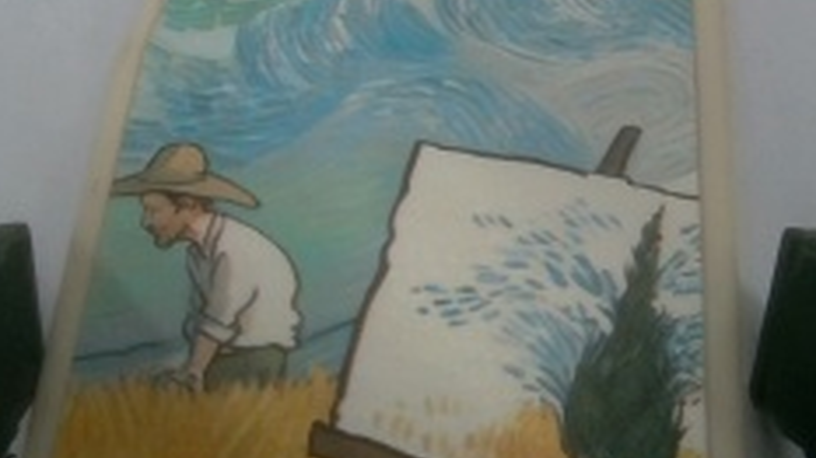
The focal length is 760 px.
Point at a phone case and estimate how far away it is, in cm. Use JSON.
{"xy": [390, 396], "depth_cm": 9.0}
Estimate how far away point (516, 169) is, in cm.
10.0
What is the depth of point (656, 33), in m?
0.11
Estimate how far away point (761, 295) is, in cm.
10.2
